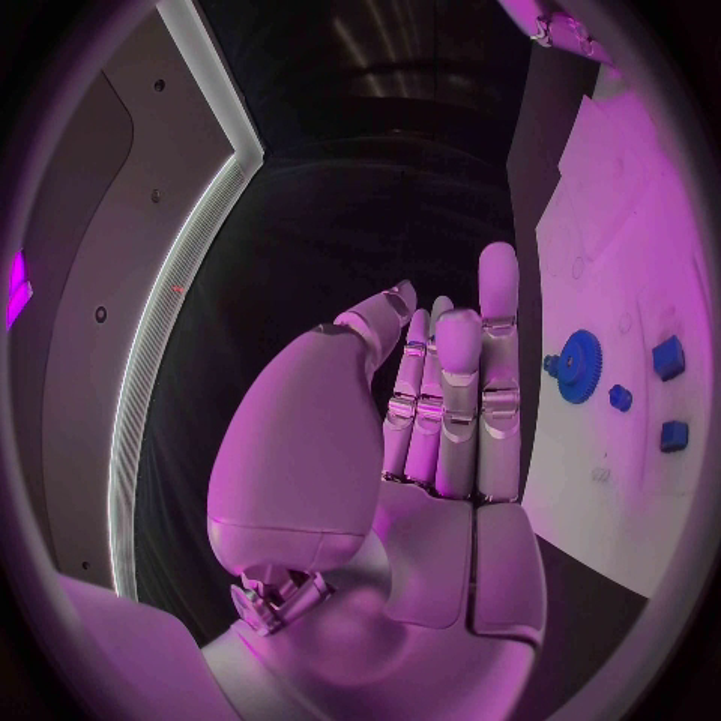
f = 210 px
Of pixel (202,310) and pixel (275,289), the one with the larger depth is pixel (202,310).
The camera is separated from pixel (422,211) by 682 mm.
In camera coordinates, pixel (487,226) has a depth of 598 mm.
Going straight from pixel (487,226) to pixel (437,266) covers 262 mm.
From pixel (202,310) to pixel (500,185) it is 1560 mm.
